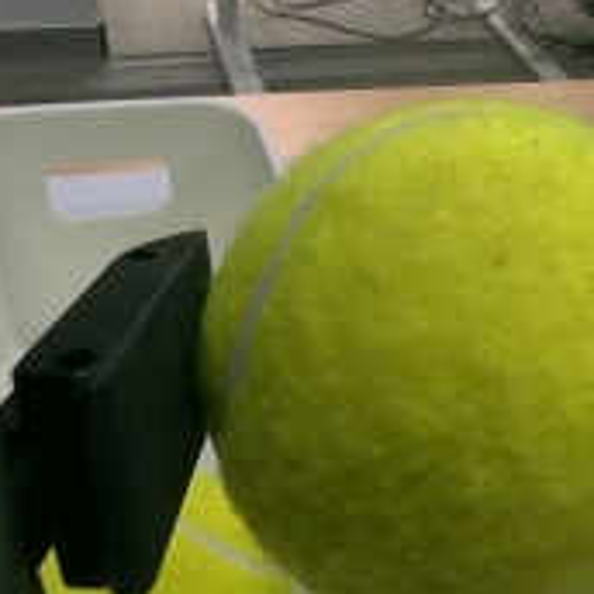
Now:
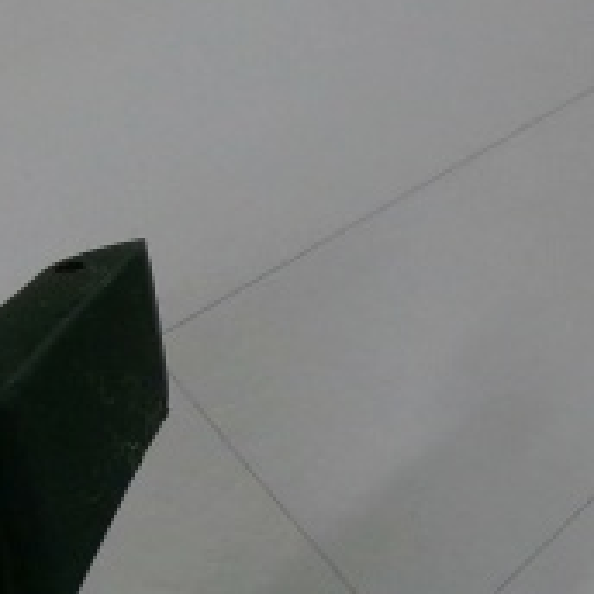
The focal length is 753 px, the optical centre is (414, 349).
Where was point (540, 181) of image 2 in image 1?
out of view
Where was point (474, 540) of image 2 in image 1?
out of view
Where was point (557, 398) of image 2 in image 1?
out of view
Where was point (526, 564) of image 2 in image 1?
out of view
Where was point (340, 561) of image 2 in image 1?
out of view
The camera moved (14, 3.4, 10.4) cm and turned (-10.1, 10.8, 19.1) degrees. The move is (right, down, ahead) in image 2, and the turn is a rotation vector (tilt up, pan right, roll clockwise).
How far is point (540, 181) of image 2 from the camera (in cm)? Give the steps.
Match in image 1: out of view, so can't triangulate
Depth ≈ 21.9 cm
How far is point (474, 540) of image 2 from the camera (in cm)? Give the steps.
Match in image 1: out of view, so can't triangulate
Depth ≈ 15.4 cm
